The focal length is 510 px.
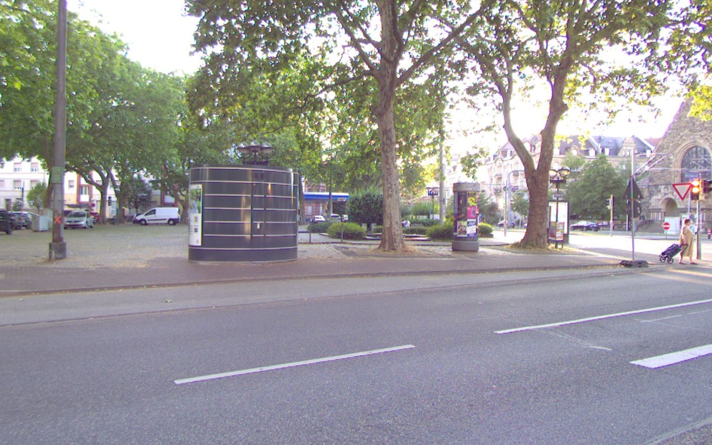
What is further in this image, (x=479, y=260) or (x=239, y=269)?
(x=479, y=260)

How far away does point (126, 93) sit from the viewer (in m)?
39.0

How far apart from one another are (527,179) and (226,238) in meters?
15.0

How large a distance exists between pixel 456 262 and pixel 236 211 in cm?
695

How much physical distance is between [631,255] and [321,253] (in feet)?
39.1

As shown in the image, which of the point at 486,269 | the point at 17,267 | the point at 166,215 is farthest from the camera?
the point at 166,215

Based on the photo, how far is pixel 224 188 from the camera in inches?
559

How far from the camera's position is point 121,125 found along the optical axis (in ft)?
124

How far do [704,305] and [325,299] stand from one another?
21.8 ft

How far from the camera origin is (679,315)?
8.27 metres

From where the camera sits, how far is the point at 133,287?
1064 cm

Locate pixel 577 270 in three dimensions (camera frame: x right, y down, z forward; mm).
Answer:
(6514, 1359, 15659)

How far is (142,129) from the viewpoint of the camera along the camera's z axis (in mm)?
41597

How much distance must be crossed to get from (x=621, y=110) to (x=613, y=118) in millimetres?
711

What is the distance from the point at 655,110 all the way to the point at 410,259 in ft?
54.4

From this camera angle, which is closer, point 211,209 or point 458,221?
point 211,209

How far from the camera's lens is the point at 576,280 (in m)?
13.4

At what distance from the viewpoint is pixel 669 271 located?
15.7 metres

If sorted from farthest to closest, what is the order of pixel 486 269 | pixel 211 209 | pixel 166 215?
1. pixel 166 215
2. pixel 486 269
3. pixel 211 209

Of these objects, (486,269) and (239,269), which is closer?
(239,269)

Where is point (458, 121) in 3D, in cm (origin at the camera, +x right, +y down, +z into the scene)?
(605, -580, 3080)

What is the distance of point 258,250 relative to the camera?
47.8 feet

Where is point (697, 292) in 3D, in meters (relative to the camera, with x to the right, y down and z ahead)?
(6.85, 1.35, 10.87)
